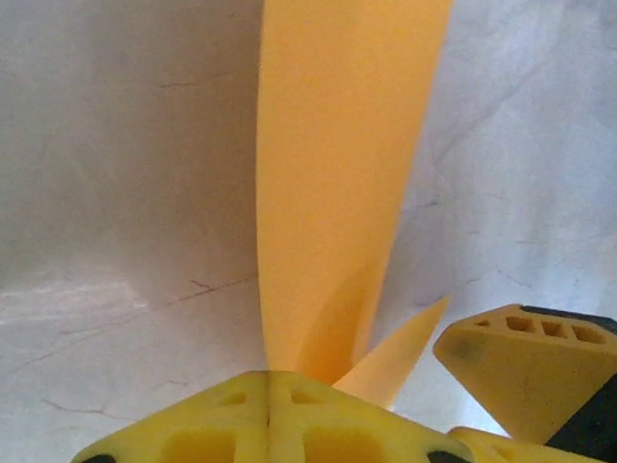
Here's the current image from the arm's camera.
Quick sanity check: point (x=543, y=191) more than 12 centimeters out from the camera?
a) No
b) Yes
b
Give me the depth of point (x=139, y=180).
a) 10 centimeters
b) 20 centimeters
a
Not the pixel distance, the real one: how far is point (x=432, y=420) from point (x=139, y=180)?
a) 23 centimeters
b) 33 centimeters
c) 17 centimeters
a
How much distance separates the camera from point (x=521, y=215)?
a) 36 centimeters
b) 25 centimeters
b
Where along the depth axis is point (x=18, y=423), counting from the camera?
a) 15 centimeters
b) 11 centimeters
b
Judging from the image, how far is point (x=543, y=191) from point (x=183, y=251)?
a) 11 centimeters
b) 38 centimeters
c) 6 centimeters
d) 20 centimeters
d
Point (x=183, y=251) — depth?
a) 12 centimeters
b) 20 centimeters
a
Can you tell how far point (x=72, y=251) is from the camera?
a) 10 centimeters
b) 5 centimeters
c) 2 centimeters
d) 1 centimeter
a
